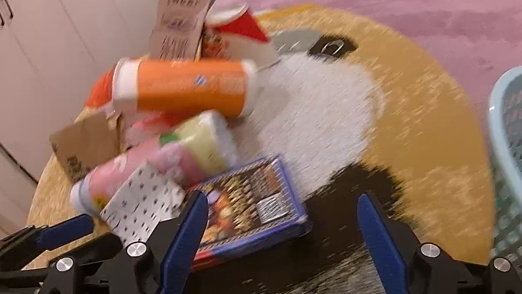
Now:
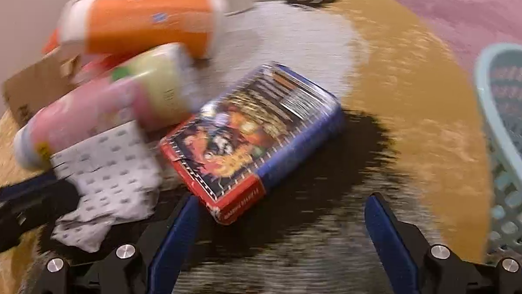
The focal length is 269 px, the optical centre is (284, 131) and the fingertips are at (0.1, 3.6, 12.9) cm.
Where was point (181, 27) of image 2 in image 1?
[219, 89]
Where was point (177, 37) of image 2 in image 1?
[217, 99]
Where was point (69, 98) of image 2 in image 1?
[124, 158]
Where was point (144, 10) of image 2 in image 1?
[186, 74]
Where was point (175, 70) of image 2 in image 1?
[214, 135]
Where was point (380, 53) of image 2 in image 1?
[395, 105]
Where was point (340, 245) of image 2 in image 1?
[357, 282]
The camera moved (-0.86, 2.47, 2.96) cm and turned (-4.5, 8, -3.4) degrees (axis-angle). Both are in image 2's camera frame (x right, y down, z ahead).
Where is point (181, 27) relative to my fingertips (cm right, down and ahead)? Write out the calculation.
Match in image 1: (219, 89)
Lens distortion: too large to triangulate
Estimated depth ≈ 15.9 cm
Right of the camera ≈ -6.8 cm
Down from the camera ≈ -6.9 cm
Offset = (right, down, depth) - fingertips = (-6.8, -6.9, 15.9) - (0.1, 3.6, 12.9) = (-6.9, -10.5, 3.0) cm
Between the fingers? no
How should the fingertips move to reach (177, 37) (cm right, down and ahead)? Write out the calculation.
Match in image 1: (217, 99)
Lens distortion: too large to triangulate
Estimated depth ≈ 16.0 cm
Right of the camera ≈ -7.1 cm
Down from the camera ≈ -6.2 cm
Offset = (right, down, depth) - fingertips = (-7.1, -6.2, 16.0) - (0.1, 3.6, 12.9) = (-7.2, -9.8, 3.1) cm
Between the fingers? no
